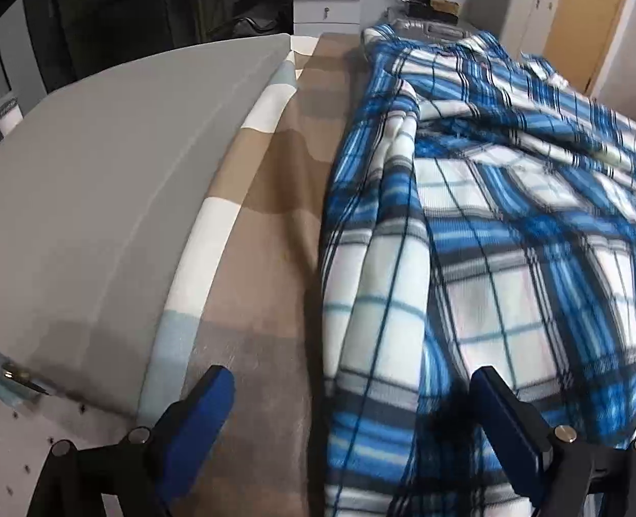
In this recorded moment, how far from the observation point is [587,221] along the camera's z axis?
12.9 centimetres

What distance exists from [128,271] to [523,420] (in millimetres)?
141

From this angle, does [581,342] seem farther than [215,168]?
No

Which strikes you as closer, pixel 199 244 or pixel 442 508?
pixel 442 508

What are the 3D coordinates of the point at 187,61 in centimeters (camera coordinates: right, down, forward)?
(-12.2, -17.9, 22.8)

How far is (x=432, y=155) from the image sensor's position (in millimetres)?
189

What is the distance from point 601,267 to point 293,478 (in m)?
0.16

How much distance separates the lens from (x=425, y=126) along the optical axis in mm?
207

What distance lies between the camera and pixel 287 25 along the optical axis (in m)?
1.30

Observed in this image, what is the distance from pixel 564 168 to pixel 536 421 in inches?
8.23

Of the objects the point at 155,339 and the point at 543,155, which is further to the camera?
the point at 543,155

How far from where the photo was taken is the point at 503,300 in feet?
0.38

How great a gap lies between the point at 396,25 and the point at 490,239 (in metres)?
1.38

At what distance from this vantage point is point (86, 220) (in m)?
0.11

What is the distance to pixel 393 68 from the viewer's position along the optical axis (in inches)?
8.94

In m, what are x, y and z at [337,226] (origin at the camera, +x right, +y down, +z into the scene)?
(0.009, -0.014, 0.137)

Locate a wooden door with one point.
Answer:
[592,3]

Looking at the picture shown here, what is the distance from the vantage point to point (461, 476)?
0.08 m
